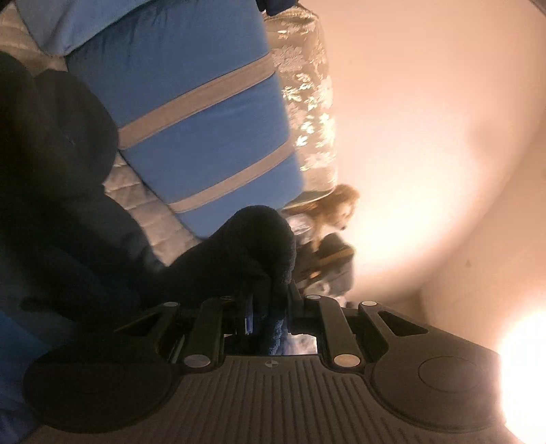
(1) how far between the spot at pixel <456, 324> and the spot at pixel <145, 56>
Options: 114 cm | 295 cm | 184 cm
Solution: 295 cm
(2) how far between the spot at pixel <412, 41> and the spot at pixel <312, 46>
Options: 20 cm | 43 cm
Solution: 43 cm
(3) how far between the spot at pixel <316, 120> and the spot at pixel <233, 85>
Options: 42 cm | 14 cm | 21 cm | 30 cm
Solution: 30 cm
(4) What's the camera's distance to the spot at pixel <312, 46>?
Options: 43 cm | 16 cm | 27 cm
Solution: 43 cm
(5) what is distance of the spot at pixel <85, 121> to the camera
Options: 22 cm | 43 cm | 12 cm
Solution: 22 cm
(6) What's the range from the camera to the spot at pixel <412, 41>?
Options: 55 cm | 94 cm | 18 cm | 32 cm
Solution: 55 cm
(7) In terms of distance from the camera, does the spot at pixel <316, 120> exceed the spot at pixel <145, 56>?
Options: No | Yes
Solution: Yes
